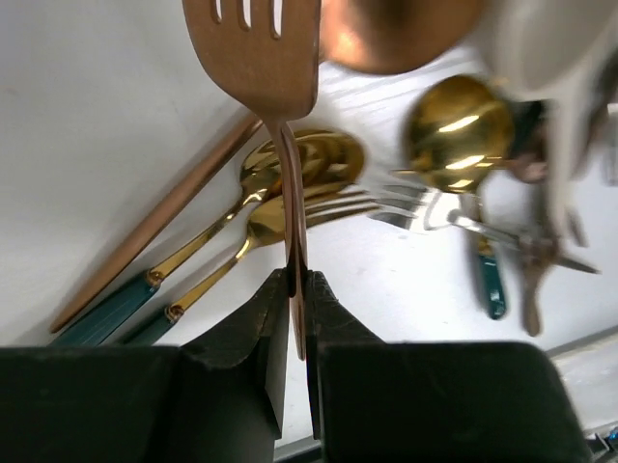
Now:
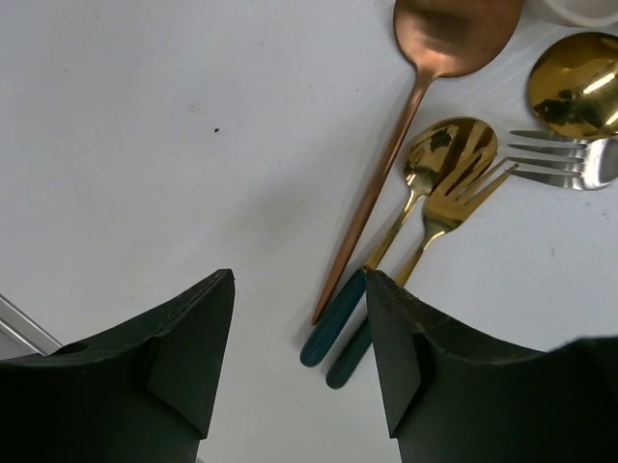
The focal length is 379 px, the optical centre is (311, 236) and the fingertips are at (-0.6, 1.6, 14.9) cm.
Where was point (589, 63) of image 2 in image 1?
[465, 107]
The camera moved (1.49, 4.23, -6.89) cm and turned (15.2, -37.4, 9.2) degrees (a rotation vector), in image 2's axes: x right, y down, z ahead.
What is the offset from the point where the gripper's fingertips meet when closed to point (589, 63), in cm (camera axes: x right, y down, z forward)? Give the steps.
Same point in image 1: (465, 107)
Lens distortion: small
With the camera's turn undone = (465, 107) rotated by (-15.2, 37.4, -9.2) degrees = (863, 100)
Shift in x = 863 - 589 = 274 px
Pixels from centre = 863 - 311 = 552 px
Depth = (focal length * move right - pixels from centre * move ahead) / shift = (379 * 1.49 - 552 * (-6.89)) / 274 = (564.71 - (-3803.28)) / 274 = 4367.99 / 274 = 15.9 cm
Right of the camera: about 11.8 cm
Down from the camera: about -7.4 cm
From the fingertips = (right, down, depth) - fingertips = (11.8, -7.4, 15.9) - (-0.6, 1.6, 14.9) = (12.4, -9.0, 1.0) cm
Between the fingers? no
